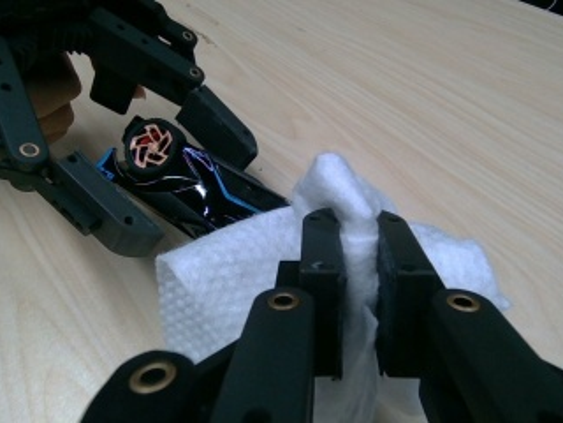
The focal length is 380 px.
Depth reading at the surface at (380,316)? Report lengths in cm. ~8.2 cm
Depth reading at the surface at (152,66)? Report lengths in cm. ~17.2 cm
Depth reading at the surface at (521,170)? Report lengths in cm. ~22.8 cm
